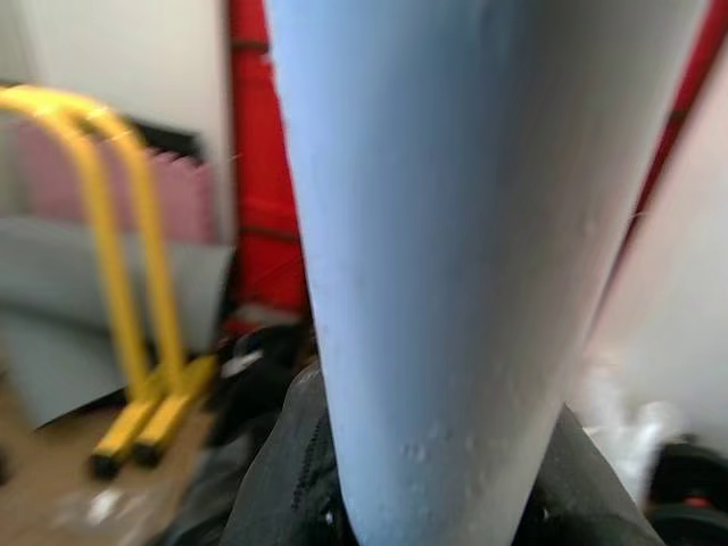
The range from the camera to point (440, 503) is 61 mm.
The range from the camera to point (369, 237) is 47 mm.
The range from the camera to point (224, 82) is 899 mm.
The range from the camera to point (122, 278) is 873 mm.
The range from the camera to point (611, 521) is 64 mm.
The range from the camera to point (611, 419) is 923 mm.
